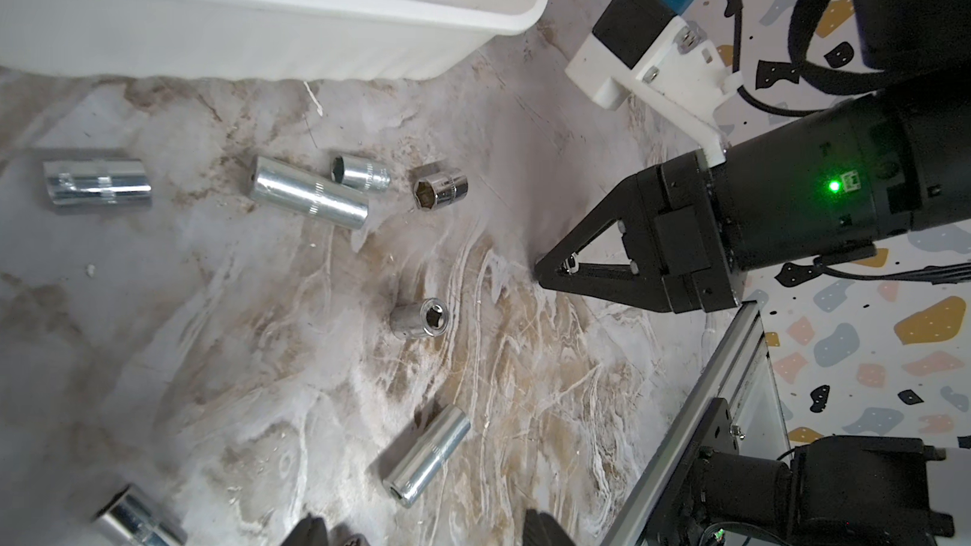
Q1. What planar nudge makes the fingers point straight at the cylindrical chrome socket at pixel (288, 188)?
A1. 54 mm to the left, then 55 mm up

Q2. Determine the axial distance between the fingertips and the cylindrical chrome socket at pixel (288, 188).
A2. 97 mm

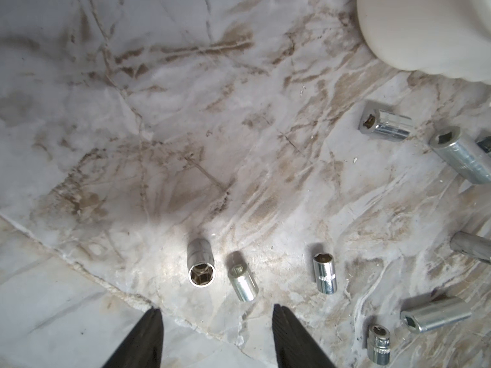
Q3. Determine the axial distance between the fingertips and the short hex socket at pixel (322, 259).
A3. 59 mm

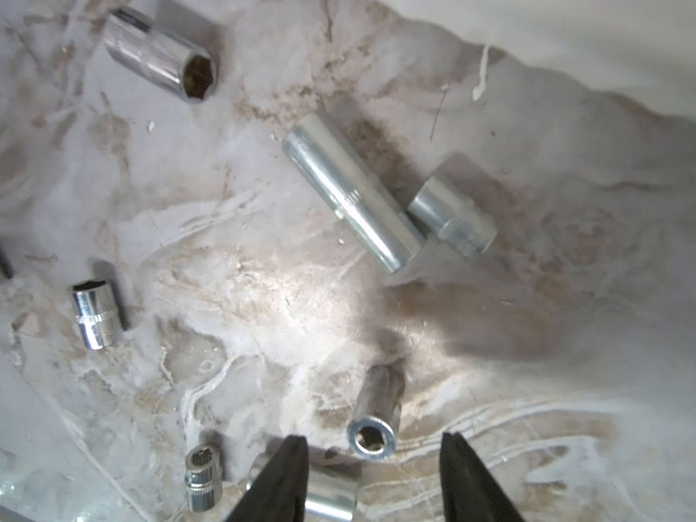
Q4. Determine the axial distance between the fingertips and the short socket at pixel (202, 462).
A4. 34 mm

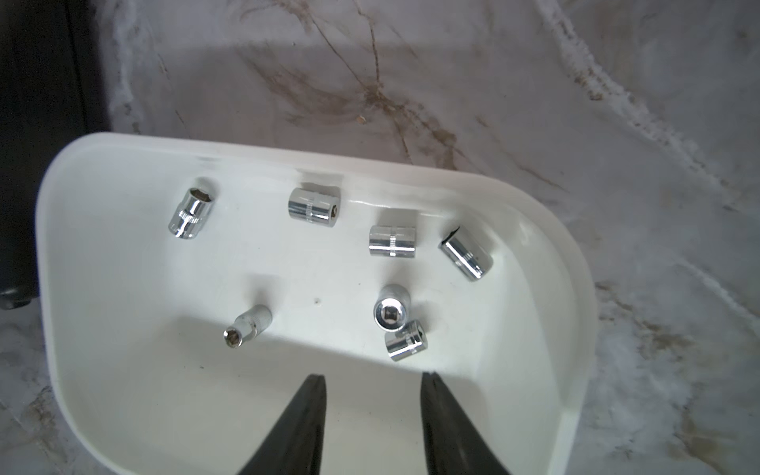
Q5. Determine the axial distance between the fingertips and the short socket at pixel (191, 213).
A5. 94 mm

